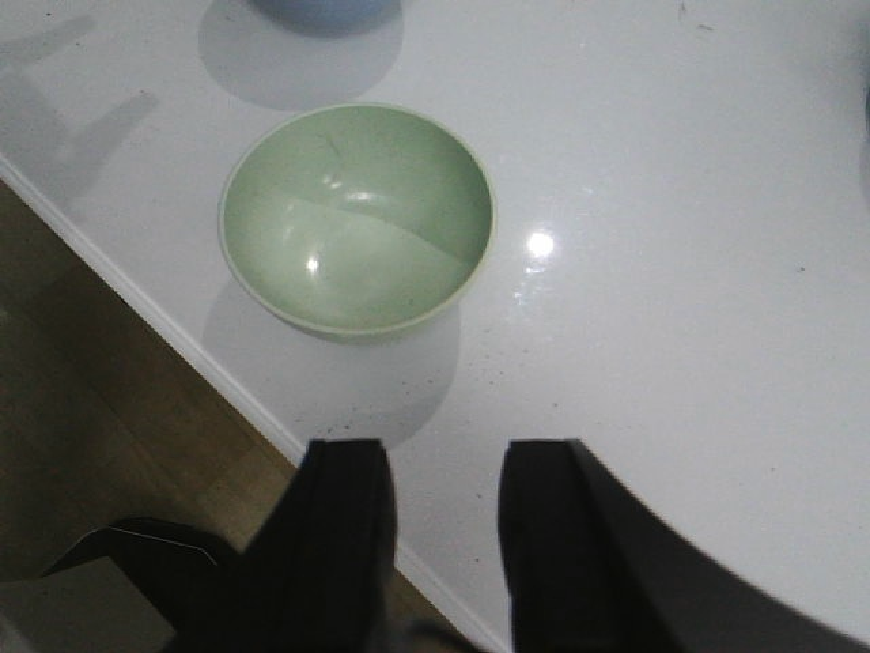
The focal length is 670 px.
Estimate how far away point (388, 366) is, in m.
0.355
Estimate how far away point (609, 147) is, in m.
0.425
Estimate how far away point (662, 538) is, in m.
0.082
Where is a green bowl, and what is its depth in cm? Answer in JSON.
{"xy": [358, 207], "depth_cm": 38.8}
